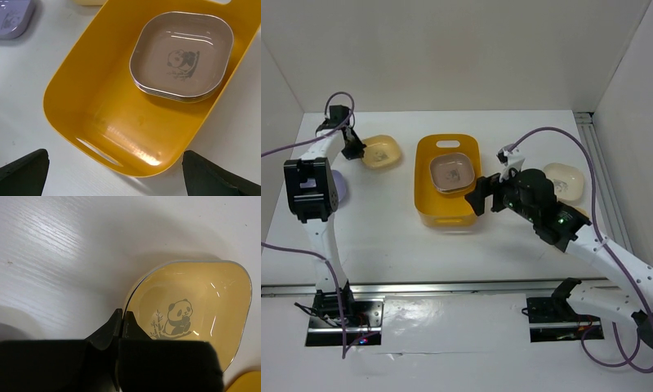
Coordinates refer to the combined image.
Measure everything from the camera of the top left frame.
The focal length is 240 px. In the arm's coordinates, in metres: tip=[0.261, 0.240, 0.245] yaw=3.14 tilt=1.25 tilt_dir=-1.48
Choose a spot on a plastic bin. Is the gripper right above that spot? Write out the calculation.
Plastic bin: pixel (118, 114)
Going straight down, the gripper lands at: (162, 190)
Error right in the picture: about -0.068 m
Error up in the picture: about 0.126 m
Picture right, in the arm's axes = (cos(yaw), sin(yaw)) = (cos(3.14), sin(3.14)) = (-1.000, 0.002)
Picture up, in the arm's axes = (-sin(yaw), cos(yaw)) = (-0.002, -1.000)
Move = error right * picture right + error up * picture up = -0.068 * (-1.000, 0.002) + 0.126 * (-0.002, -1.000) = (0.068, -0.126) m
Target = tip + move = (0.261, 0.240) + (0.068, -0.126) = (0.329, 0.114) m
Distance to move = sqrt(0.068^2 + (-0.126)^2) = 0.143 m
Lined up (within 0.02 m)? 0.143 >= 0.02, so no
